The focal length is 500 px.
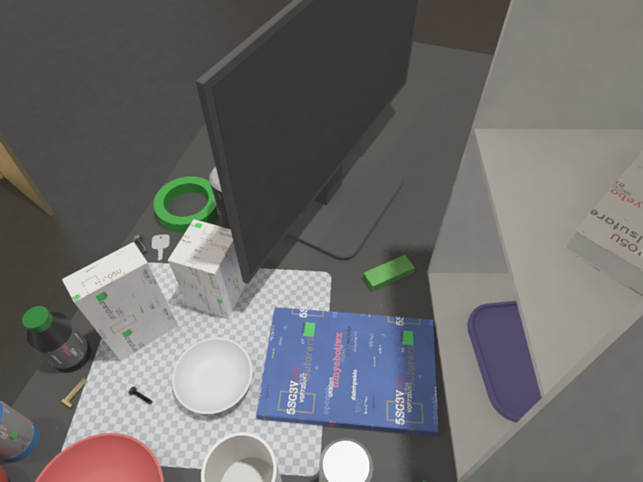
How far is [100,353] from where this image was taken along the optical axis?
0.70 metres

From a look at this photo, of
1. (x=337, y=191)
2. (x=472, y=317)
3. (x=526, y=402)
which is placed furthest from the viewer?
(x=337, y=191)

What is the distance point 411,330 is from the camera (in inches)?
27.65

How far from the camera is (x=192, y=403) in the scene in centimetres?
64.4

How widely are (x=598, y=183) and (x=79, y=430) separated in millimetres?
671

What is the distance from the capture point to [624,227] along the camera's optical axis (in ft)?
1.40

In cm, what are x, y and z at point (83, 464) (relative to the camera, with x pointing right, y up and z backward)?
(-28.5, -26.9, -60.0)

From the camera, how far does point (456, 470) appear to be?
60.6 cm

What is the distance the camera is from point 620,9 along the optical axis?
43.7 centimetres

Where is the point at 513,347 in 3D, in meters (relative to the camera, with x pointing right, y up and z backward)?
(0.268, -0.149, -0.697)

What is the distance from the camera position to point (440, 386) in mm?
673

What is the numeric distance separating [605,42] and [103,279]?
57.8 centimetres

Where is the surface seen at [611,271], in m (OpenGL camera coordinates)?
(0.248, -0.026, -0.427)

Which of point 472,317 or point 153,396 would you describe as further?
point 472,317

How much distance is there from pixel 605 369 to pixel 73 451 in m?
0.57

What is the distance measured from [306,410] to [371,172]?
1.461 feet

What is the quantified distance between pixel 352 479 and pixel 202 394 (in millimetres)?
262

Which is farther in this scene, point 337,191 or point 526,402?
point 337,191

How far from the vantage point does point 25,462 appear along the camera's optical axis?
0.61m

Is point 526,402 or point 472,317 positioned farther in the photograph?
point 472,317

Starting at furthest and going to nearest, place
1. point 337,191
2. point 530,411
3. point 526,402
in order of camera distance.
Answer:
point 337,191, point 526,402, point 530,411

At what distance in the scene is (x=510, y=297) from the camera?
749mm

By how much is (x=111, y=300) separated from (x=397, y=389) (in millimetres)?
376
